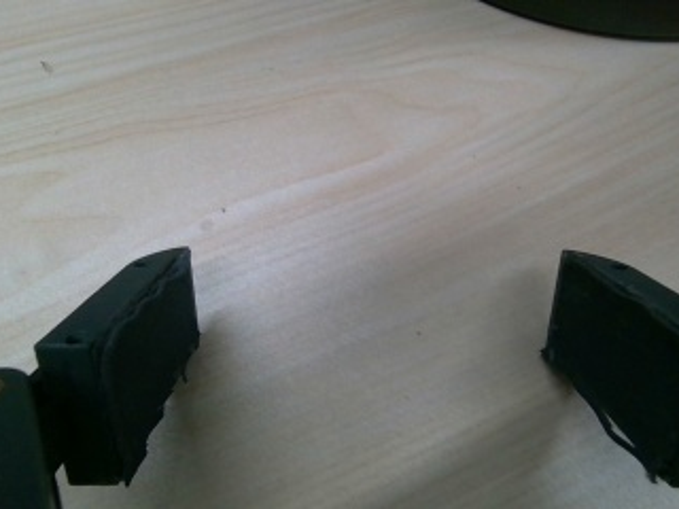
sensor-to-pixel [660, 32] distance (centimetres): 14.8
pixel [136, 60] z-depth (centimetres): 14.6
pixel [643, 414] depth (centimetres): 7.2
